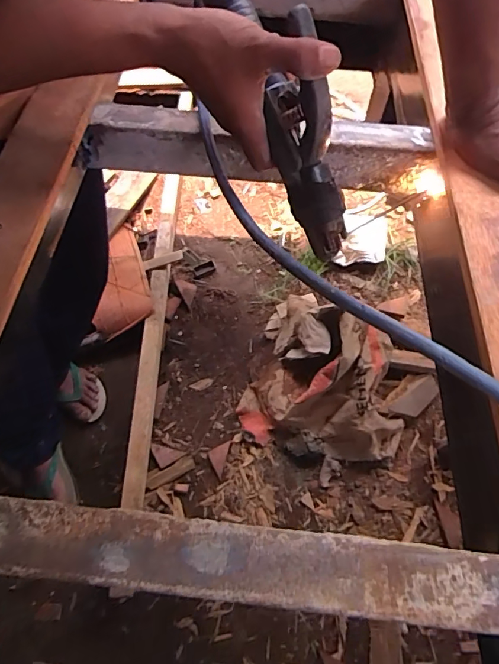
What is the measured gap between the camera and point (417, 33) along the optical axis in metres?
0.526

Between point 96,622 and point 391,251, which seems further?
point 391,251

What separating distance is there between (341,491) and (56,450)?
606mm

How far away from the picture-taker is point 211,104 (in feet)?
1.160

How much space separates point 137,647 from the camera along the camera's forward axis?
0.839 metres

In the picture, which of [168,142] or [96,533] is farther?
[168,142]

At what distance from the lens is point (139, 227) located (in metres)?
1.216

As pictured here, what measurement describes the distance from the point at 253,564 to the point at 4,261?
0.272 m

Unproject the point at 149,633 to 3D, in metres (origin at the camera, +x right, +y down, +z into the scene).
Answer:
(-0.189, 0.560, 0.847)

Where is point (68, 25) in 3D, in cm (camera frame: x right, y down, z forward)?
(-13.6, -23.0, 31.4)

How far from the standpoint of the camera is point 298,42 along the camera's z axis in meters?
0.315

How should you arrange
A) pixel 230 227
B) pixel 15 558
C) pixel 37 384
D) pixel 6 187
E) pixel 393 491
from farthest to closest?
pixel 230 227, pixel 393 491, pixel 37 384, pixel 6 187, pixel 15 558

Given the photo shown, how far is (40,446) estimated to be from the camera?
909 mm

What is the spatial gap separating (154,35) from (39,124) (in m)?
0.158

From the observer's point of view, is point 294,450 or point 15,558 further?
point 294,450

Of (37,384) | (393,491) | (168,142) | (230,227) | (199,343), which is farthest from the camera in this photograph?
(230,227)

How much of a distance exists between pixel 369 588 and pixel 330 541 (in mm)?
30

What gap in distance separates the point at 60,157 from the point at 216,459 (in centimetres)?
75.1

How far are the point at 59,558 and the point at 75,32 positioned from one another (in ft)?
1.178

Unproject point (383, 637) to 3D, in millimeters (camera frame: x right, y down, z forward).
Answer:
(235, 542, 845)

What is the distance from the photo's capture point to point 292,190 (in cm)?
39.3

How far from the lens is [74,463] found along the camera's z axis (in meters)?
0.943

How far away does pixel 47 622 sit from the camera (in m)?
0.828
